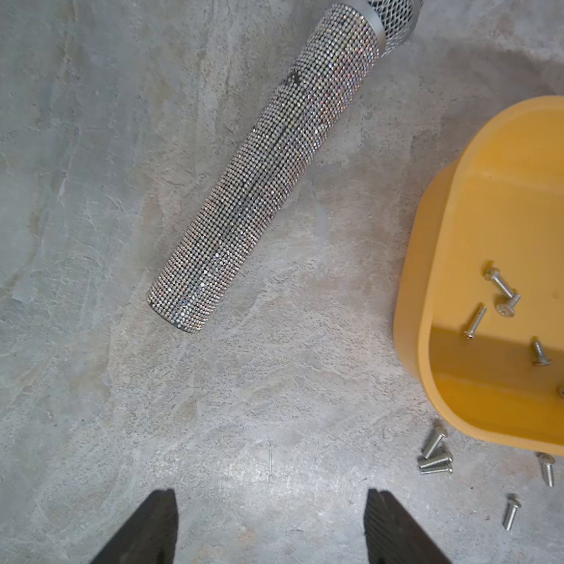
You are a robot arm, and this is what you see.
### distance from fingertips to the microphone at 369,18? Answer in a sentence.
Distance from the claw tips to the microphone at 369,18 is estimated at 21.1 centimetres.

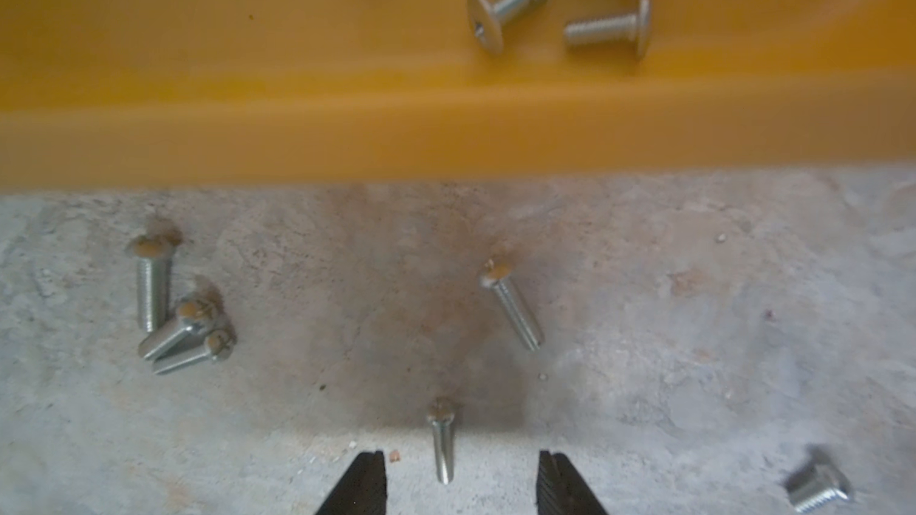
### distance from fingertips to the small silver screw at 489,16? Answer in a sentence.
Distance from the claw tips to the small silver screw at 489,16 is estimated at 9.1 centimetres.

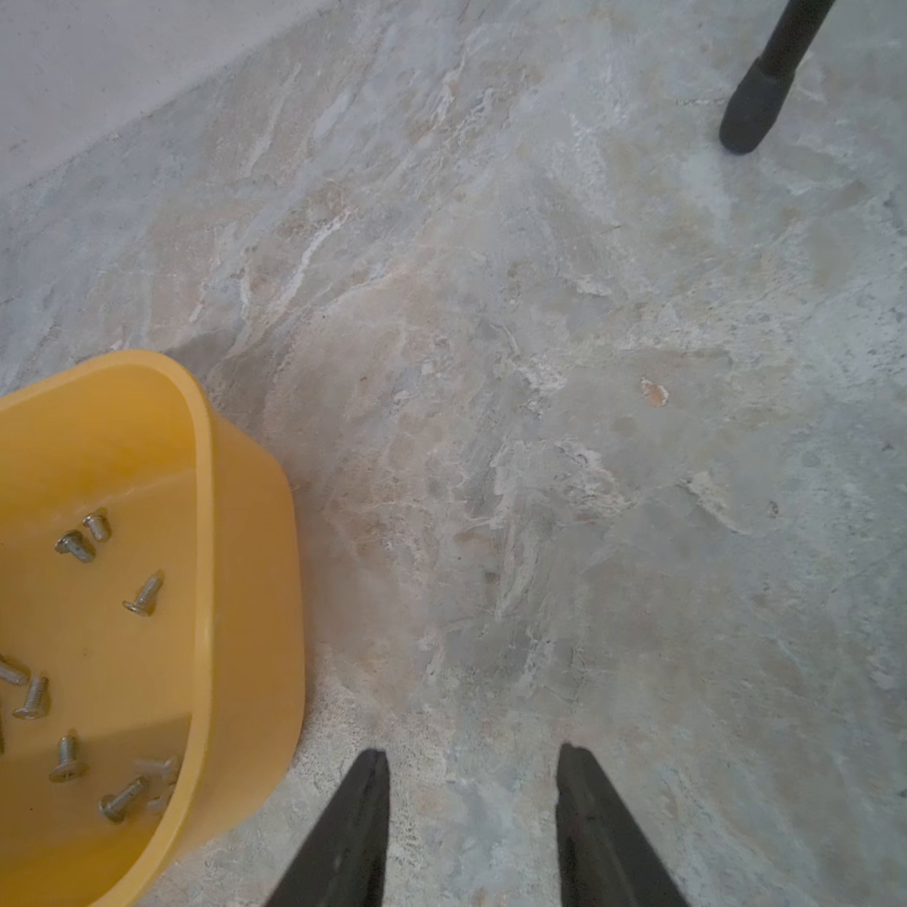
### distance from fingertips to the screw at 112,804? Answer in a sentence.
Distance from the claw tips to the screw at 112,804 is estimated at 18.9 centimetres.

